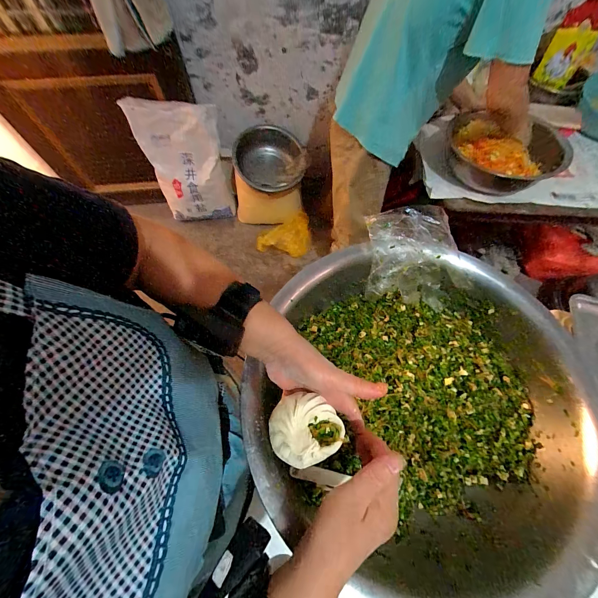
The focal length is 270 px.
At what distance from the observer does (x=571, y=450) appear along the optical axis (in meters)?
0.358

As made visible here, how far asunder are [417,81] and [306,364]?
798 millimetres

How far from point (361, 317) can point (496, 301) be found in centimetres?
21.0

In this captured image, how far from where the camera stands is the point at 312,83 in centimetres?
110.5

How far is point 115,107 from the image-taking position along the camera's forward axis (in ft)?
3.912

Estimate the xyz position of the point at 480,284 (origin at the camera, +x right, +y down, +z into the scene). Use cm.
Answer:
(28.2, -2.2, 42.4)

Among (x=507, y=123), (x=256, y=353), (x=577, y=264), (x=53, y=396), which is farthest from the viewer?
(x=577, y=264)

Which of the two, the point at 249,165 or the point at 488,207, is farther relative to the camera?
the point at 249,165

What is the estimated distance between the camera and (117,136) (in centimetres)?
126.0

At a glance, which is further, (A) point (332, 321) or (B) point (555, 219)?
(B) point (555, 219)

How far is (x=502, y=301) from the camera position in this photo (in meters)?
0.427

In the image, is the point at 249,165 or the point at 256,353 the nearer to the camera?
the point at 256,353

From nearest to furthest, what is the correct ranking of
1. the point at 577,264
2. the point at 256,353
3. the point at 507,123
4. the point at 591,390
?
1. the point at 256,353
2. the point at 591,390
3. the point at 507,123
4. the point at 577,264

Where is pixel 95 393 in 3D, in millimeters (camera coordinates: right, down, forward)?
(-136, 64, 183)

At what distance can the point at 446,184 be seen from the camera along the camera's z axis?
33.02 inches

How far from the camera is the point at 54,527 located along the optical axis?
12.3 centimetres

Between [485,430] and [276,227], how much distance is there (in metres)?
1.266

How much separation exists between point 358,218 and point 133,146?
1.119m

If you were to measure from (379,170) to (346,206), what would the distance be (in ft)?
0.565

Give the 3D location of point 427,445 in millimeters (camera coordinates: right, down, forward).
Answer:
(191, 219, 407)

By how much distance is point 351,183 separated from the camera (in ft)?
2.796

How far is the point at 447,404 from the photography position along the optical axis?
0.402m

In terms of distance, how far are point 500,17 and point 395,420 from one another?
0.821 metres
